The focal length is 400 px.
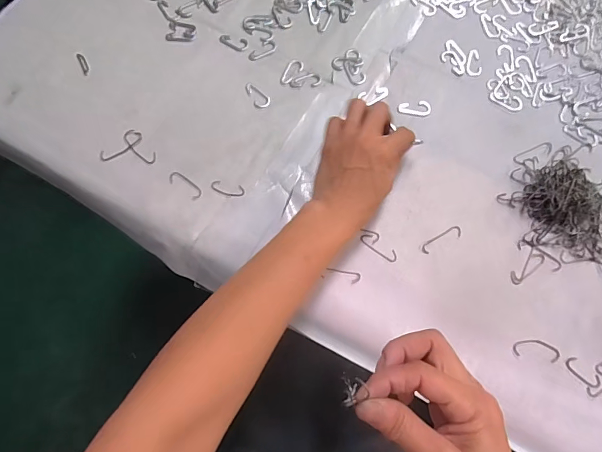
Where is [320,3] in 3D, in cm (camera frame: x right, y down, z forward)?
(2.5, -28.0, 49.9)

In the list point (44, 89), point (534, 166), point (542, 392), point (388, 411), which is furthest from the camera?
point (44, 89)

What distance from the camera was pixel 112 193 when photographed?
0.431m

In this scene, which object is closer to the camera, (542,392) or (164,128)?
(542,392)

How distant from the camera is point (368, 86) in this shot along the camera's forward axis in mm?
458

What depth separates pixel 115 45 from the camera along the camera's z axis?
1.574 feet

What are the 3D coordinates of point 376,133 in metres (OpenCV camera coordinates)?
(0.067, -0.082, 0.350)

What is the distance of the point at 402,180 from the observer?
421 mm

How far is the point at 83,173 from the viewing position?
1.431 feet

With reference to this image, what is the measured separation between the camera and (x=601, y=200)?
0.398 meters

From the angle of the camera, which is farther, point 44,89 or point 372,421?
point 44,89

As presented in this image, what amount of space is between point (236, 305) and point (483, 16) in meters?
0.460

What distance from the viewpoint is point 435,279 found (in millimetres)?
386

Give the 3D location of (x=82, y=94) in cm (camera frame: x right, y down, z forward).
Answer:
(-24.8, -15.0, 45.8)

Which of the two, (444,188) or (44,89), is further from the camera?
(44,89)

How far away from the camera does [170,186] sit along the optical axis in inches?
16.75

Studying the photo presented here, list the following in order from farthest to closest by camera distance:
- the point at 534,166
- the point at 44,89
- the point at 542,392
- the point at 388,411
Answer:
the point at 44,89, the point at 534,166, the point at 542,392, the point at 388,411

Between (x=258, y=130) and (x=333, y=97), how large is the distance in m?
0.095

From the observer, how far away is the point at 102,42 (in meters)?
0.483

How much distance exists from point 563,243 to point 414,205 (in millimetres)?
148

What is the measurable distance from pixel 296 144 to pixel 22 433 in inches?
45.24

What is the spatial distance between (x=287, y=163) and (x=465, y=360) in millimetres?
262

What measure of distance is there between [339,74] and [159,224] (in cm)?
26.5
